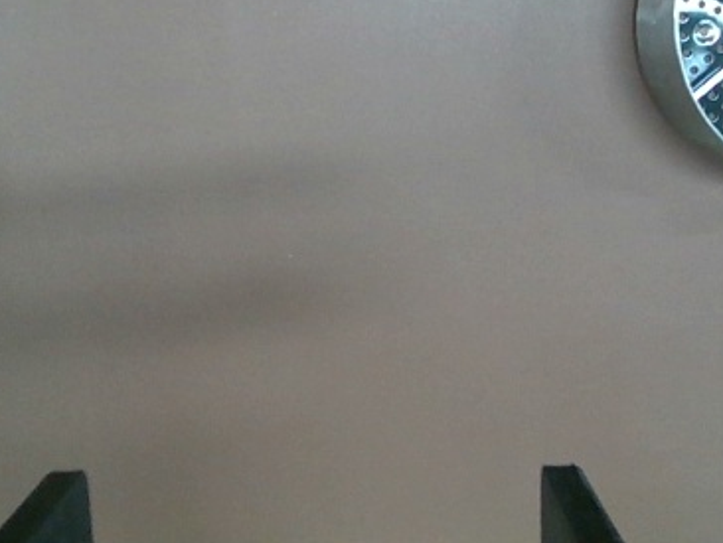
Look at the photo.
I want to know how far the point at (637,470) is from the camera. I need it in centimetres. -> 68.2cm
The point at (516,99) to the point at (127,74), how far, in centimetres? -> 30.6cm
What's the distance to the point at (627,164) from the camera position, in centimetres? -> 60.5cm
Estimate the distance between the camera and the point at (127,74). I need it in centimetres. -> 58.7cm
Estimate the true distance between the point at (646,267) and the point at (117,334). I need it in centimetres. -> 44.4cm
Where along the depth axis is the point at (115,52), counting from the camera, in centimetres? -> 58.2cm
